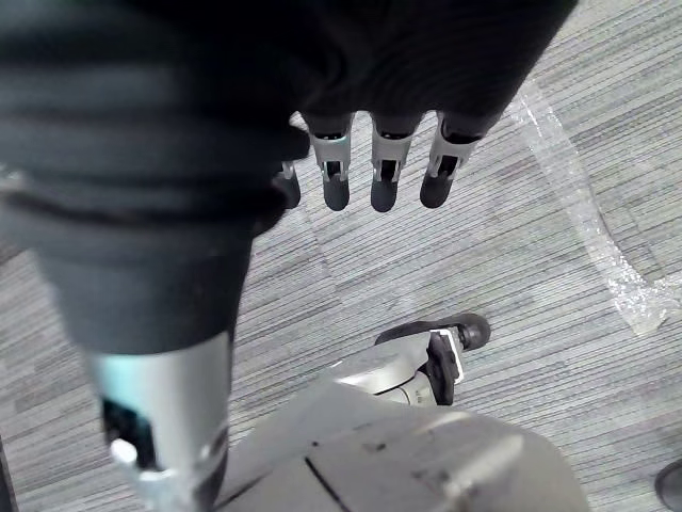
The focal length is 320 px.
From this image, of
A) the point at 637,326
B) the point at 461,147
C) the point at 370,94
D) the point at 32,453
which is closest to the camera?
the point at 370,94

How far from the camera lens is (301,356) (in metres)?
0.615

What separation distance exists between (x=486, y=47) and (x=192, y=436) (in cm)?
10.3

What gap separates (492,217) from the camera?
510 mm

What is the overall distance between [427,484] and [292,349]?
55.6cm

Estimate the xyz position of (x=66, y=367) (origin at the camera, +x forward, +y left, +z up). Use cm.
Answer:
(71.3, 59.2, -22.2)

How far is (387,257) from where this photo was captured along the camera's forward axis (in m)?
0.564

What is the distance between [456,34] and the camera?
0.063 meters

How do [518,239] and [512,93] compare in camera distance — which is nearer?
[512,93]

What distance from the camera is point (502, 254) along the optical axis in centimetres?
50.7

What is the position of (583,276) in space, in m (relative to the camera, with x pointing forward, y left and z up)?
(0.478, -0.370, -0.014)

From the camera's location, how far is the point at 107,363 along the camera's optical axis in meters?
0.061

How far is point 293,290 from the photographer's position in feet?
2.031

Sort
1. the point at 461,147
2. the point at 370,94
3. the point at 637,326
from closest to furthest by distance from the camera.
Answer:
the point at 370,94, the point at 461,147, the point at 637,326

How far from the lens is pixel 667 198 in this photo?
451mm

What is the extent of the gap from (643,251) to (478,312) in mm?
237

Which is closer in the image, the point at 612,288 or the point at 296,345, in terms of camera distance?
the point at 612,288

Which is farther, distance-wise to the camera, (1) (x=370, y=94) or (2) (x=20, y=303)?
(2) (x=20, y=303)

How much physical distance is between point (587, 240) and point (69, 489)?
1.104 metres

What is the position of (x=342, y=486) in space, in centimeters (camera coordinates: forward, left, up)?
(8.4, -0.3, -5.7)

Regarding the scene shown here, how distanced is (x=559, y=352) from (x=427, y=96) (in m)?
0.547

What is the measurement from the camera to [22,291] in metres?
0.748

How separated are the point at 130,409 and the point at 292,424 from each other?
0.075 meters
